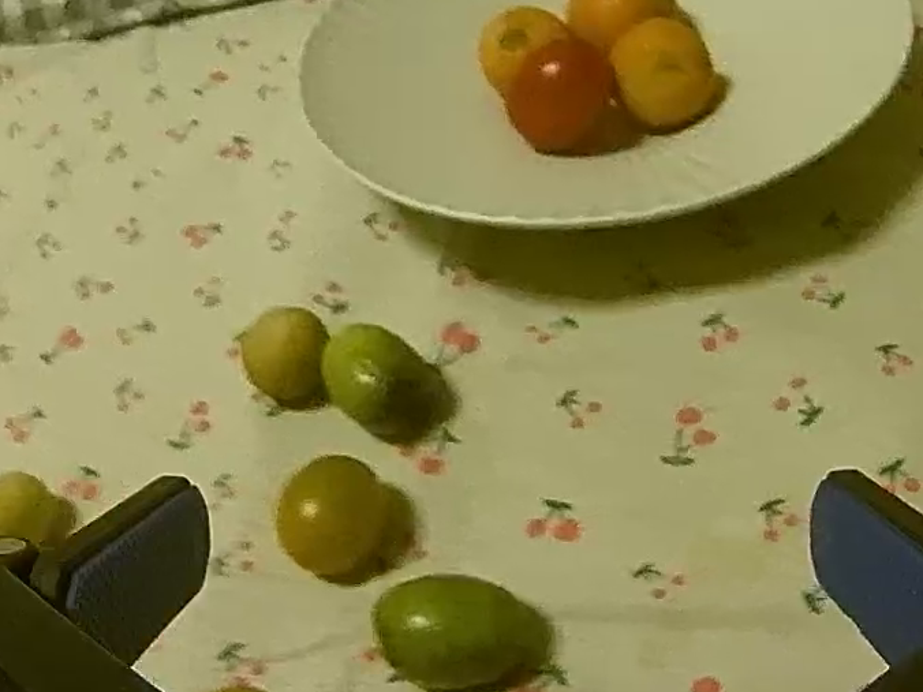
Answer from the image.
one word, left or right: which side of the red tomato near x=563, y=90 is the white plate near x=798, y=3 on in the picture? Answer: Right.
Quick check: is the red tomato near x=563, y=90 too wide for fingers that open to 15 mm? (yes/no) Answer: Yes.
